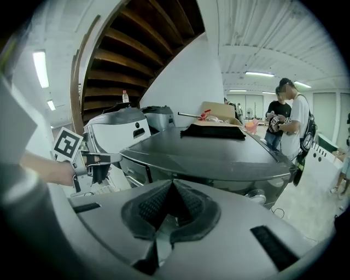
<question>I'm wondering how far point (152, 155) is from the detergent drawer seen at (136, 174). Round it. Tell me briefly.</question>
<answer>About 10 cm.</answer>
<question>Where along the depth axis is point (235, 129), counting from the camera? Round it. Tell me briefly.</question>
<answer>Close to 43 cm.</answer>
<question>Which one is more in the foreground, point (191, 95) or the detergent drawer seen at (136, 174)? Answer in a sentence.</question>
<answer>I'd say the detergent drawer seen at (136, 174).</answer>
<question>how about point (220, 81), is it farther than 320 cm from the camera
Answer yes or no.</question>
<answer>no</answer>
